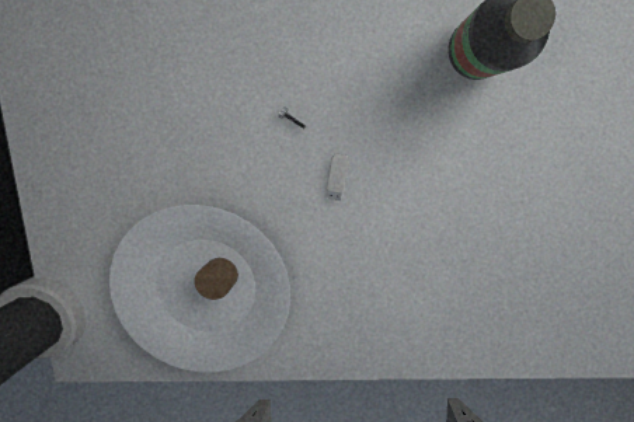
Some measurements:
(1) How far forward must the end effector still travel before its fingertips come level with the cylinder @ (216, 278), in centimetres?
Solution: 26.5 centimetres
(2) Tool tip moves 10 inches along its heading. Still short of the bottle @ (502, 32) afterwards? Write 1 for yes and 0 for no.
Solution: 0
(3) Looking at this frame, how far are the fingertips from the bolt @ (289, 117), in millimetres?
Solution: 314 millimetres
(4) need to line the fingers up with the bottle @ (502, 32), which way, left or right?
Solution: right
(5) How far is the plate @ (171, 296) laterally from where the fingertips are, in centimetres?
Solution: 21.2 centimetres to the left
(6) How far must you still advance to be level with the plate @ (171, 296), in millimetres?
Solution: 292 millimetres
